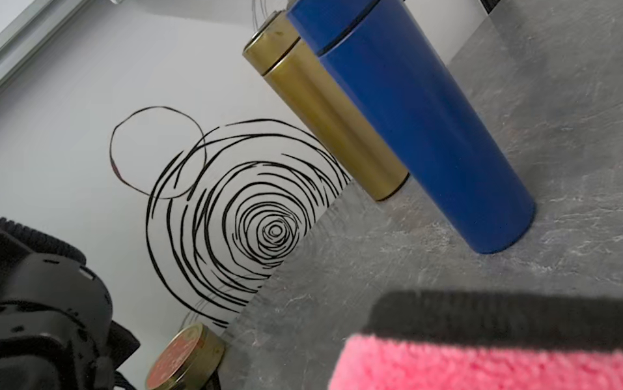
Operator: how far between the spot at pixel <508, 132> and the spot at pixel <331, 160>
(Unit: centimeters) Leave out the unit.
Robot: 35.5
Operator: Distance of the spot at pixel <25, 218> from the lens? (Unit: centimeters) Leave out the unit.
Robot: 65.4
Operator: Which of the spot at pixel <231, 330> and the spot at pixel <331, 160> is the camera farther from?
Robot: spot at pixel <331, 160>
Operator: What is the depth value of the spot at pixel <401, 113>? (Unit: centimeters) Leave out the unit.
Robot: 28.8
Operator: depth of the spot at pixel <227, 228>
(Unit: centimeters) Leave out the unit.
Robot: 71.8
